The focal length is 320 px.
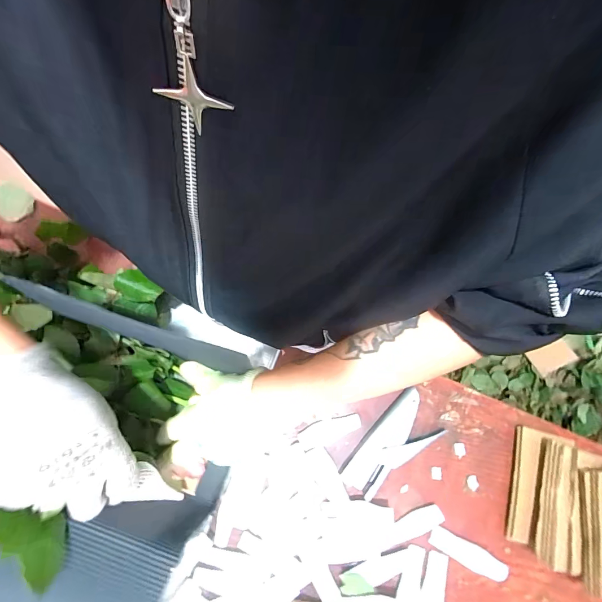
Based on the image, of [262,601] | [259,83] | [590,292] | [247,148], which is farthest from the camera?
[262,601]

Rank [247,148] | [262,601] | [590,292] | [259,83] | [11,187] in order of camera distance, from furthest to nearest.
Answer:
[11,187] → [262,601] → [590,292] → [247,148] → [259,83]

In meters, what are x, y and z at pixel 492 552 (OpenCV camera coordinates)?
(0.246, 0.323, 0.415)

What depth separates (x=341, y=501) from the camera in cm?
42.2

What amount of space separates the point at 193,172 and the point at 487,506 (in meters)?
0.53

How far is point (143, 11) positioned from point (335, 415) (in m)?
0.45

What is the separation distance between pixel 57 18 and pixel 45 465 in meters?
0.25

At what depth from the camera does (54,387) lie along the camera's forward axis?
0.780 ft

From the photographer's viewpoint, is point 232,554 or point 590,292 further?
point 232,554

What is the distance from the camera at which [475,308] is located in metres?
0.21

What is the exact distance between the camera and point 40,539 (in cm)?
24.1

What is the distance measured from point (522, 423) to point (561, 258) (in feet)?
1.23

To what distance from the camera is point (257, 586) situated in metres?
0.40

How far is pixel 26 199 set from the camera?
21.28 inches

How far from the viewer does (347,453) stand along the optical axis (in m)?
0.44

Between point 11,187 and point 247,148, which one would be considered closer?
point 247,148

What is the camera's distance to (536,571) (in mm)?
415

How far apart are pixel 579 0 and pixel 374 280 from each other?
15.3cm

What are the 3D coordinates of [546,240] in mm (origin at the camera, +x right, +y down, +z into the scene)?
(130, -32, 170)

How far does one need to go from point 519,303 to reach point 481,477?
0.36 m

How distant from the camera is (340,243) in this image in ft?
0.63

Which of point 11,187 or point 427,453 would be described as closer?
point 427,453

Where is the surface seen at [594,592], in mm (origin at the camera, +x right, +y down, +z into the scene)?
(348, 346, 382)
